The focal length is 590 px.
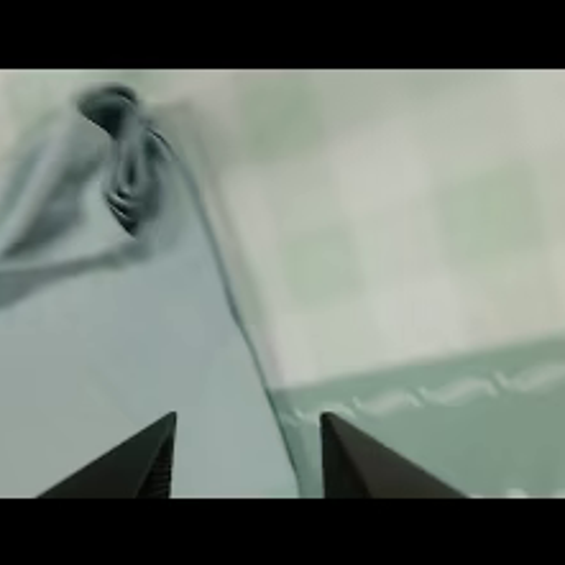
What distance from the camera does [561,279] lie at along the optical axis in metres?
0.26

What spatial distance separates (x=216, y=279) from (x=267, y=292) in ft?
0.11

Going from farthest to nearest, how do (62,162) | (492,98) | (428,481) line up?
(62,162), (492,98), (428,481)

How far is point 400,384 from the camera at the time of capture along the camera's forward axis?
0.29 m

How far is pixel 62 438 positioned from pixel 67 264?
13.2cm

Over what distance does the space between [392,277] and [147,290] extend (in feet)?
0.51

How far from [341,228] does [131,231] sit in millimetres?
135

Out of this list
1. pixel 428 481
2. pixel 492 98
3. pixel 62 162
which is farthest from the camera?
pixel 62 162

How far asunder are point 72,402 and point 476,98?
31.9cm

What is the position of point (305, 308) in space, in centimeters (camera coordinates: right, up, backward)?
(1.2, -1.4, -31.3)

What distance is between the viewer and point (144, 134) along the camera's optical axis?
0.34 m

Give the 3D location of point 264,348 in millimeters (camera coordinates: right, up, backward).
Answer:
(-10, -37, -328)

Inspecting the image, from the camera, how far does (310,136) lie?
0.29 m

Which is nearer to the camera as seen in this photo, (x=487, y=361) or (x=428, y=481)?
(x=428, y=481)

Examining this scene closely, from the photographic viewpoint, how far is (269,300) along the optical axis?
0.32m

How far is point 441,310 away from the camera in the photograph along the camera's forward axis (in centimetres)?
28.1

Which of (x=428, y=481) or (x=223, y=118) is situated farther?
(x=223, y=118)

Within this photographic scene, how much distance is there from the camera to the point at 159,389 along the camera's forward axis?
36.8 centimetres

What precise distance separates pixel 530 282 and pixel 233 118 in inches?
6.53

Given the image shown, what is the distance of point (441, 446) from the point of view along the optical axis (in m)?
0.29

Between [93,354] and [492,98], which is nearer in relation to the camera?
[492,98]

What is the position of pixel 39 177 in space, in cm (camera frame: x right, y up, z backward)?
(-15.7, 6.8, -37.5)

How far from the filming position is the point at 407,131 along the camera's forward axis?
0.27m
